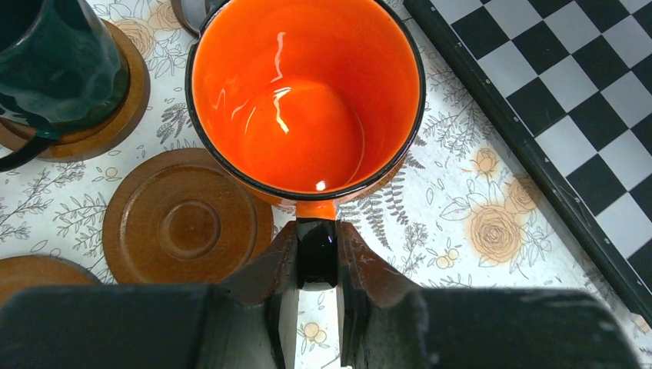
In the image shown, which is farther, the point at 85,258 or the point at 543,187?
the point at 543,187

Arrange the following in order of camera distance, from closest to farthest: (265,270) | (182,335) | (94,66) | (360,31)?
(182,335) < (265,270) < (360,31) < (94,66)

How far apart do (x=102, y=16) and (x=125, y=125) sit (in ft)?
0.318

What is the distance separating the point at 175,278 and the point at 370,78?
0.173m

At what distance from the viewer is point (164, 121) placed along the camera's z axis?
239 mm

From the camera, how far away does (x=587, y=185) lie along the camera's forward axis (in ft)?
0.790

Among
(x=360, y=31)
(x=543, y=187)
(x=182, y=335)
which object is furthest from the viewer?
(x=543, y=187)

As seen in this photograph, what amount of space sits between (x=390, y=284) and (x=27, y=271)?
240mm

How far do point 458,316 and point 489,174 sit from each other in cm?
25.3

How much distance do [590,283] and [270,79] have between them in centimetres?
27.6

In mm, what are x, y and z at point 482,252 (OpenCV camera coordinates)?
(115, 48, 245)

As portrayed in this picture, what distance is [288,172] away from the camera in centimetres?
16.6

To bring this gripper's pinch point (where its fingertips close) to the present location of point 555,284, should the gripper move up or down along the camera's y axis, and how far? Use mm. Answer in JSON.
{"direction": "down", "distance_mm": 54}

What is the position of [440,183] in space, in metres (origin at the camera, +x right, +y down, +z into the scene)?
(0.086, -0.004, 0.252)

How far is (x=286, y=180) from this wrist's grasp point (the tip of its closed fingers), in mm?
33

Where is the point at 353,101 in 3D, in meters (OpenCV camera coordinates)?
(0.013, -0.044, 0.167)

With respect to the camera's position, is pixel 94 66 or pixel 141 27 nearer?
pixel 94 66

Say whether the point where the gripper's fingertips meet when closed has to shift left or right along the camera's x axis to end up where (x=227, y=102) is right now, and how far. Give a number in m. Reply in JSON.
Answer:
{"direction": "left", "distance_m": 0.041}

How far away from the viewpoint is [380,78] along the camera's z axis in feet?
0.471

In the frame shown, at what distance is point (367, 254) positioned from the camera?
0.100 meters

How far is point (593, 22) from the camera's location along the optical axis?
0.874 feet

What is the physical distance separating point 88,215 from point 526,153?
313mm

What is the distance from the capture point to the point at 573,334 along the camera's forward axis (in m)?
0.031

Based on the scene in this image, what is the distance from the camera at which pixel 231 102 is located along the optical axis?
0.479 ft

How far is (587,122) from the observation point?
250 millimetres

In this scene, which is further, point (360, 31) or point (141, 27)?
point (141, 27)

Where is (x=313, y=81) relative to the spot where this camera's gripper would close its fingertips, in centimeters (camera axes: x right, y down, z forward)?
(-0.5, -7.2, 1.7)
